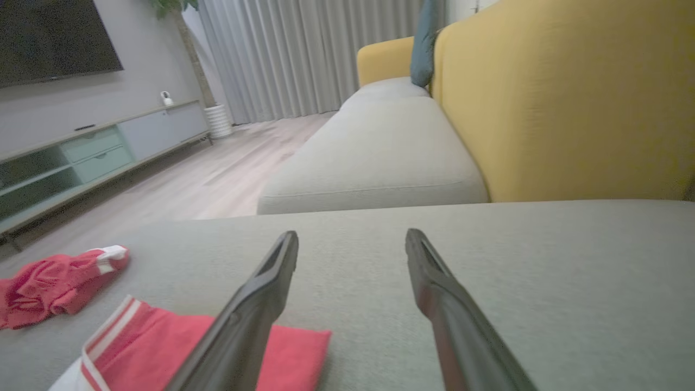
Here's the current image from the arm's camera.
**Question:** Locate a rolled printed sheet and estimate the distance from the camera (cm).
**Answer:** This photo doesn't show any rolled printed sheet.

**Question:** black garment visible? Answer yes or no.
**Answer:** no

**Question:** Along the viewing direction, how far away is the spot at pixel x=149, y=194? Round it. Answer in a sentence.
**Answer:** Looking through the camera, the spot at pixel x=149, y=194 is about 192 cm away.

**Question:** Locate any garment and estimate the distance from the camera (cm).
**Answer:** x=162, y=342, 22 cm

